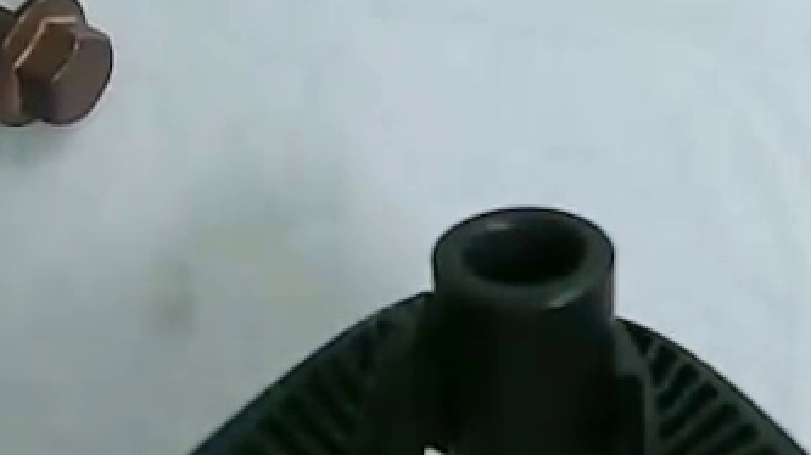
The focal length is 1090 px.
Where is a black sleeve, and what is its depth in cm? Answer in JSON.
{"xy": [524, 380], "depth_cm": 11.8}
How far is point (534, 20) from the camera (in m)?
0.19
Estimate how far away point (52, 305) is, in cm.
16.1
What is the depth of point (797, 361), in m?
0.18
